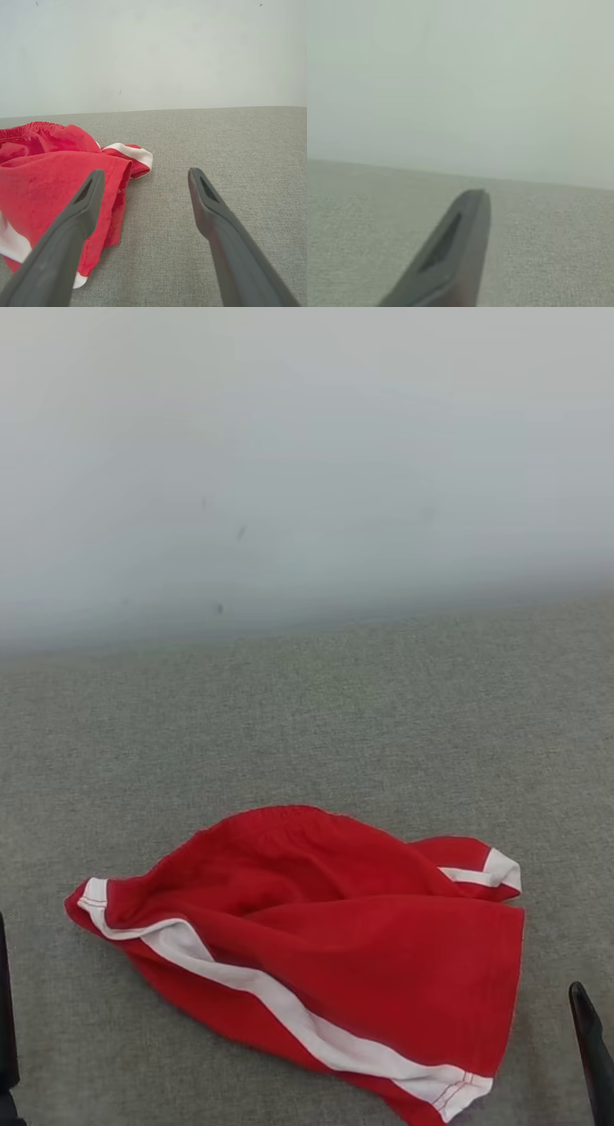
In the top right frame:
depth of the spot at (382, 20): 58.8 cm.
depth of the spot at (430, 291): 8.1 cm.
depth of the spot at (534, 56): 59.0 cm.
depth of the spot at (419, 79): 60.9 cm.
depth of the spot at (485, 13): 57.7 cm.
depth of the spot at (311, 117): 63.2 cm.
